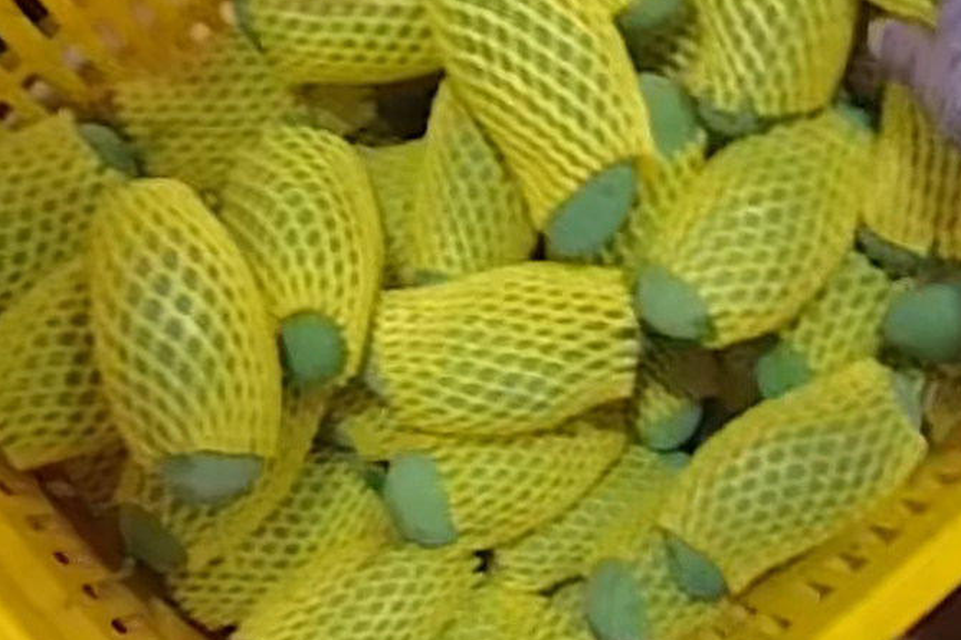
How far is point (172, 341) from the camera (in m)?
0.426
